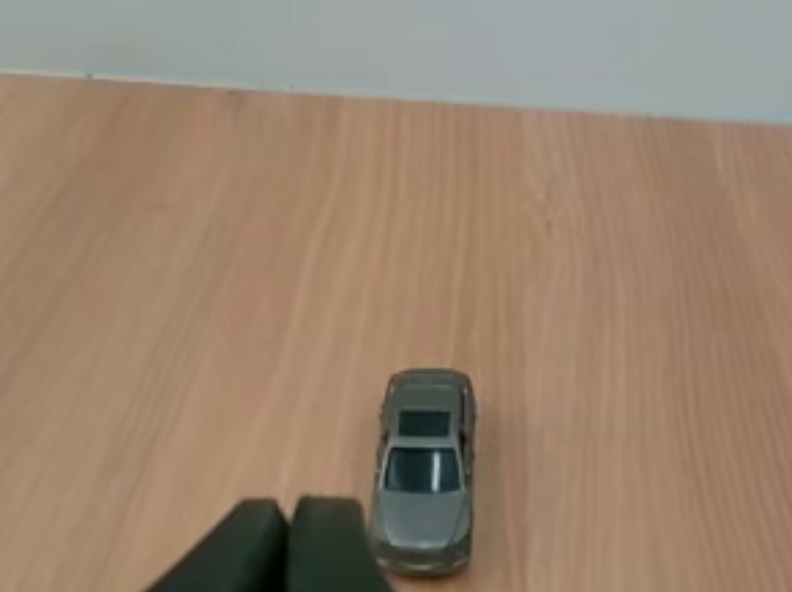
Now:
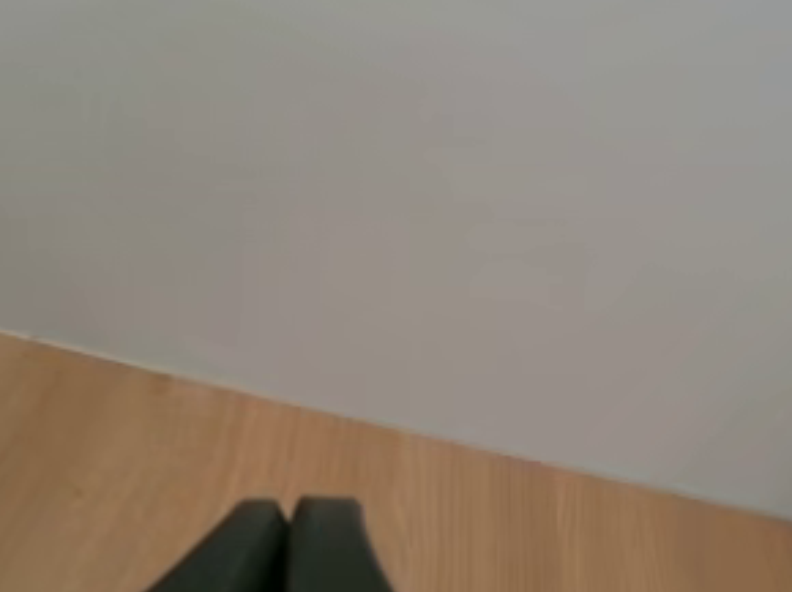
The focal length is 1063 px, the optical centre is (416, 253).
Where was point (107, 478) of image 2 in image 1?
[192, 189]
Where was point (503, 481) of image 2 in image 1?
[648, 141]
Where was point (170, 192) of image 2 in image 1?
out of view
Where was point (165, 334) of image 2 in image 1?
[231, 41]
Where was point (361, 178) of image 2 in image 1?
out of view
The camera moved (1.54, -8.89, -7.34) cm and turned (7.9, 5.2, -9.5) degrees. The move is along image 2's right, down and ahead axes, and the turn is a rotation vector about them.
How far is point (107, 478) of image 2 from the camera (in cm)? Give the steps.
In image 1: (192, 189)
Lens distortion: small
Without the rotation = (192, 189) rotated by (-7.9, -5.2, 9.5) degrees = (91, 290)
Shift in y = 290 - 478 = -188 px
Pixels from centre = 290 - 253 = 37 px
Depth = (focal length × move down - pixels from centre × move ahead) / shift = (1063 × (-8.89) - 37 × (-7.34)) / (-188) = (-9450.07 - (-271.58)) / (-188) = -9178.49 / (-188) = 48.8 cm
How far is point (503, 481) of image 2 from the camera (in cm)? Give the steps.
In image 1: (648, 141)
Lens distortion: small
Without the rotation = (648, 141) rotated by (-7.9, -5.2, 9.5) degrees = (551, 319)
Shift in y = 319 - 481 = -162 px
Pixels from centre = 319 - 253 = 66 px
Depth = (focal length × move down - pixels from centre × move ahead) / shift = (1063 × (-8.89) - 66 × (-7.34)) / (-162) = (-9450.07 - (-484.44)) / (-162) = -8965.63 / (-162) = 55.3 cm
